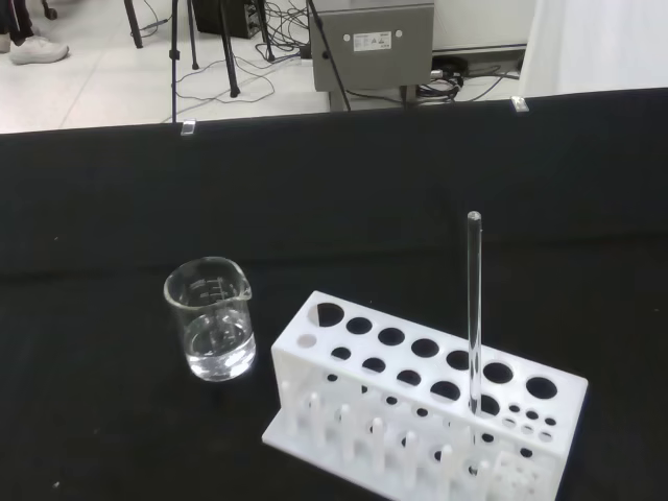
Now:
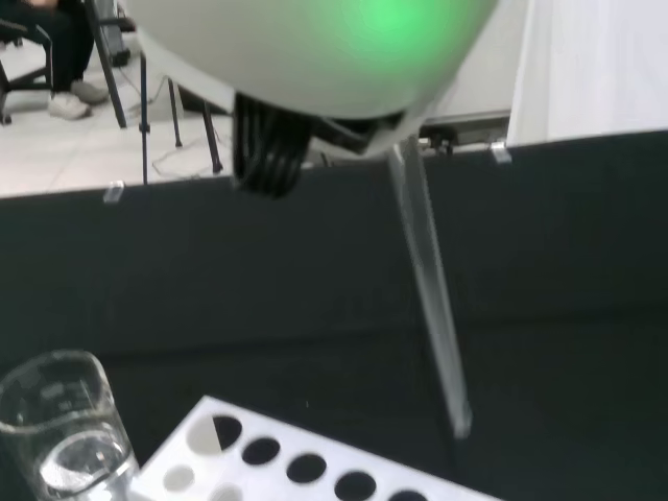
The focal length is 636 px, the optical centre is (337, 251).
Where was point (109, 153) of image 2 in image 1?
[127, 73]
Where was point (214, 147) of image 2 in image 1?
[232, 71]
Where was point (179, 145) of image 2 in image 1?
[195, 67]
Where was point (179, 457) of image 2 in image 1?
[304, 328]
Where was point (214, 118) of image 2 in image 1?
[232, 41]
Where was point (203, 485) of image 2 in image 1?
[323, 345]
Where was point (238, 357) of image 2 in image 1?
[314, 267]
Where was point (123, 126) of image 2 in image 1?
[139, 46]
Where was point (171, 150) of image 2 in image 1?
[188, 72]
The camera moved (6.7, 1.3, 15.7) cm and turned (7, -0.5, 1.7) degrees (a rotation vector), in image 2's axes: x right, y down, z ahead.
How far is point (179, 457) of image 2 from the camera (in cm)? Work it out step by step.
Match in image 1: (304, 328)
Lens distortion: small
Without the rotation = (304, 328) rotated by (-7, 0.5, -1.7) degrees = (312, 409)
Parallax in x = 312 − 179 = 133 px
Pixels from centre = 312 − 337 = -25 px
Depth = (focal length × move right − pixels from centre × move ahead) ÷ parallax = (636 × 6.7 − (-25) × 15.7) ÷ 133 = (4261.2 − (-392.5)) ÷ 133 = 4653.7 ÷ 133 = 35.0 cm
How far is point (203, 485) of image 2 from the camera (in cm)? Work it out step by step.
Match in image 1: (323, 345)
Lens distortion: small
Without the rotation = (323, 345) rotated by (-7, 0.5, -1.7) degrees = (332, 427)
Parallax in x = 332 − 203 = 129 px
Pixels from centre = 332 − 337 = -5 px
Depth = (focal length × move right − pixels from centre × move ahead) ÷ parallax = (636 × 6.7 − (-5) × 15.7) ÷ 129 = (4261.2 − (-78.5)) ÷ 129 = 4339.7 ÷ 129 = 33.6 cm
